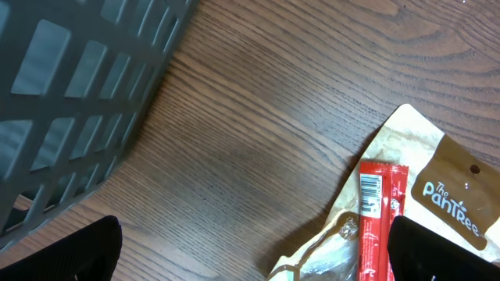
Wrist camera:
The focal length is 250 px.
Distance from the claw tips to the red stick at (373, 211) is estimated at 5.5 in.
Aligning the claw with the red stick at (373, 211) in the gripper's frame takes 3.8 in to the right and 2.4 in down.
